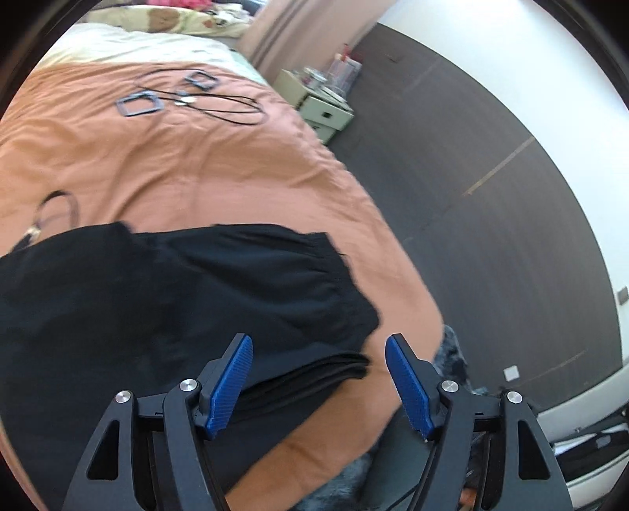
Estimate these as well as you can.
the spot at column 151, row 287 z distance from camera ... 18.9cm.
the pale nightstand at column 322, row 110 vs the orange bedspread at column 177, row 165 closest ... The orange bedspread.
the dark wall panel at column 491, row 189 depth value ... 89.9cm.
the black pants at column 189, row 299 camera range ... 21.3cm.
